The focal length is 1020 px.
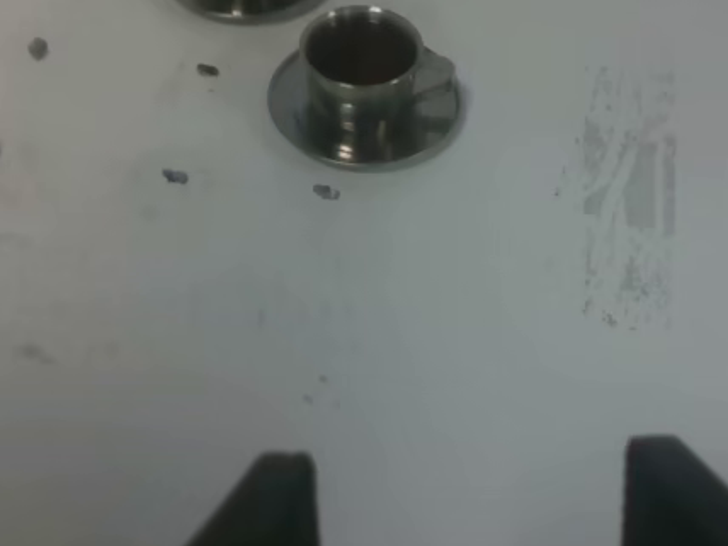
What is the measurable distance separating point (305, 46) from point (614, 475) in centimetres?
24.0

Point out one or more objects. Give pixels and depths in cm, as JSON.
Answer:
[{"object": "cups", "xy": [363, 58], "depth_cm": 49.1}]

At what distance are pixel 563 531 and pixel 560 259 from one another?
0.128 metres

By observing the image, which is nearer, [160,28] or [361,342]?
[361,342]

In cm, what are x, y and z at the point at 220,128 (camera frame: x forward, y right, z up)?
(50.3, -7.0, 7.1)

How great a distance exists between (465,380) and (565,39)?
0.740ft

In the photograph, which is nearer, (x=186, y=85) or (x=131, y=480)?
(x=131, y=480)

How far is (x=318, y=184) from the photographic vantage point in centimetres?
48.1

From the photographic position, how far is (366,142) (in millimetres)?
483

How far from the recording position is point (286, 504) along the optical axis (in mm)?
103

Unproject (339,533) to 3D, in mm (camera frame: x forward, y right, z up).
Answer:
(377, -9, -94)

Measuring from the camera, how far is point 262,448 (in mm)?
398

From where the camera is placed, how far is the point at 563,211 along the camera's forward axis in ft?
1.549

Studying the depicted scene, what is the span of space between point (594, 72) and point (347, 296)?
0.640 ft

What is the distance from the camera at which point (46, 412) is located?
0.407 m

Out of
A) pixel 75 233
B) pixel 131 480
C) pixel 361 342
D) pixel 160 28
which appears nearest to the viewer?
pixel 131 480

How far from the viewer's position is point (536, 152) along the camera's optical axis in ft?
1.627

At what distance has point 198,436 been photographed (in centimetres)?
40.1
